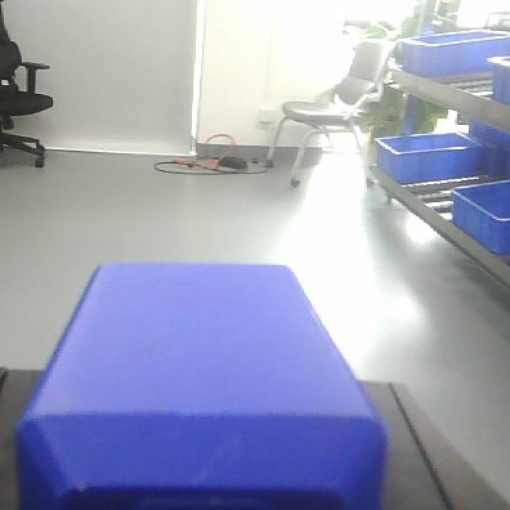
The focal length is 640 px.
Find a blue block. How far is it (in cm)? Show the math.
Position in the image: (202, 434)
Endpoints: (18, 441), (385, 441)
Span in pixels = 385 − 18 = 367 px
Actual span ≈ 4.2 cm
Distance from the camera = focal length × actual span ÷ span in pixels = 640 × 4.2 ÷ 367 = 7.3 cm
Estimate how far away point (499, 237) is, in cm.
223.9
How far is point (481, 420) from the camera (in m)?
1.846
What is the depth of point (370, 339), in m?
2.261
